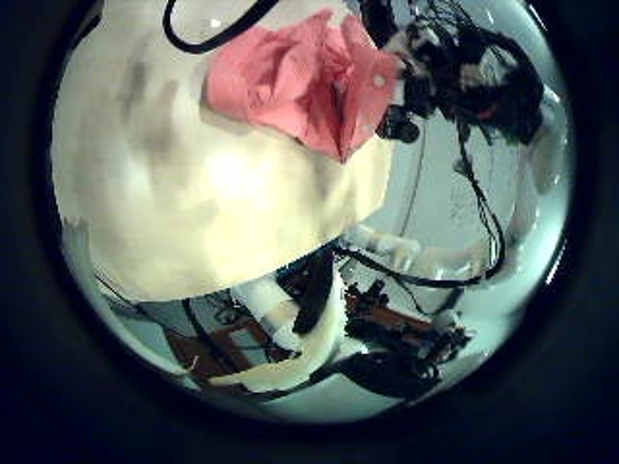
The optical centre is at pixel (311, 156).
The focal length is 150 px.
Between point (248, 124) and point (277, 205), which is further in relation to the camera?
point (277, 205)

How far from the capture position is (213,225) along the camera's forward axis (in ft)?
0.595

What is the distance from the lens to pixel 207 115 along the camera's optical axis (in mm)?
159

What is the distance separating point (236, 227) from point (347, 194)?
0.344 m

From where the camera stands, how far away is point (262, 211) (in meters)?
0.242

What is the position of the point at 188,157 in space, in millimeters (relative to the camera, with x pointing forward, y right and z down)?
(149, -155, 1)

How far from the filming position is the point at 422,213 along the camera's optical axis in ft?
3.278

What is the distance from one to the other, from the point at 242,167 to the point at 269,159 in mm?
48

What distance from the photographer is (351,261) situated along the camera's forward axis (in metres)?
1.159

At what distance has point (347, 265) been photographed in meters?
1.112

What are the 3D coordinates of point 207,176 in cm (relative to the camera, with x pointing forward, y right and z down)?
(17.1, -14.0, 2.7)

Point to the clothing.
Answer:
[291,87]

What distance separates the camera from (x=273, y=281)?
277 millimetres

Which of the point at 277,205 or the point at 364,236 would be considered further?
the point at 364,236

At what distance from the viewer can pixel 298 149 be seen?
28.3cm

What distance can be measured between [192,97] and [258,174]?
148 millimetres

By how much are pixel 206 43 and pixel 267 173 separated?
215 mm

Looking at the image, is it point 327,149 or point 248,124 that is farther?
point 327,149
